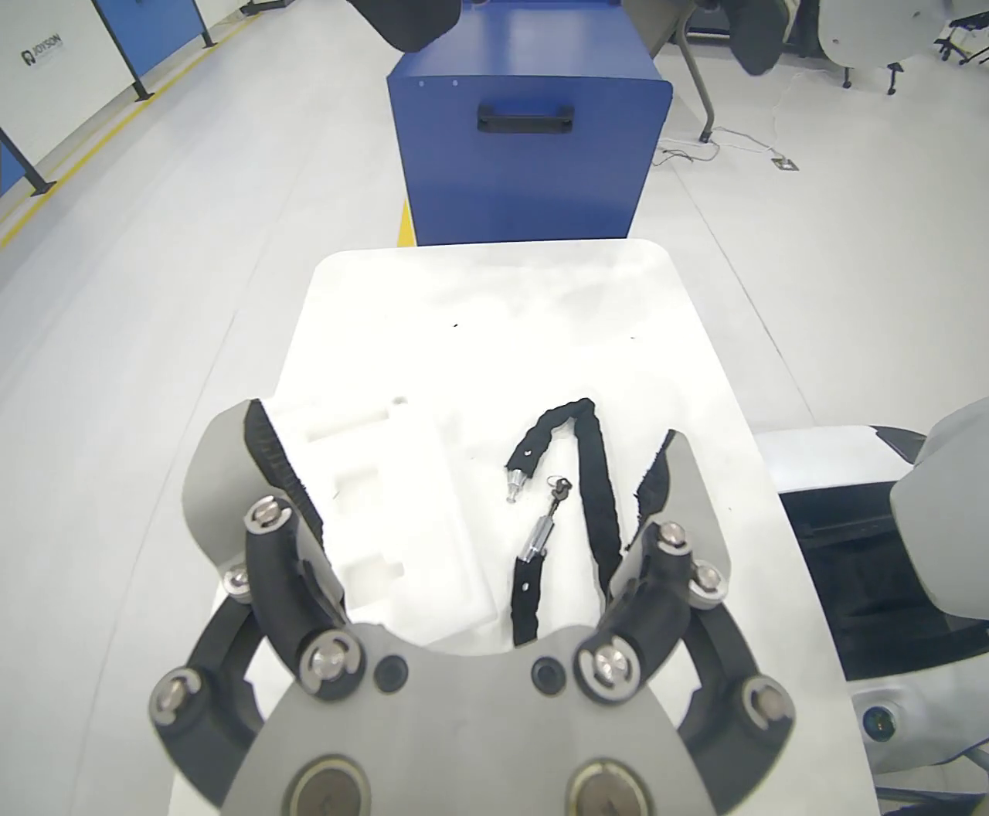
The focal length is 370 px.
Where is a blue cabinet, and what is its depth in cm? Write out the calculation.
Position in the image: (531, 148)
Opposite edges: (393, 124), (667, 114)
Apparent size = sqrt((667 - 393)^2 + (124 - 114)^2) = 274 px
True size ≈ 41.0 cm
Depth = focal length * true size / apparent size = 370 * 41.0 / 274 = 55.4 cm
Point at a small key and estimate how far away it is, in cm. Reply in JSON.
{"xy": [559, 491], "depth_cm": 39.3}
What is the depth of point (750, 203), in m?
1.71
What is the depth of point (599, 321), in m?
0.54
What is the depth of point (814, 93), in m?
2.44
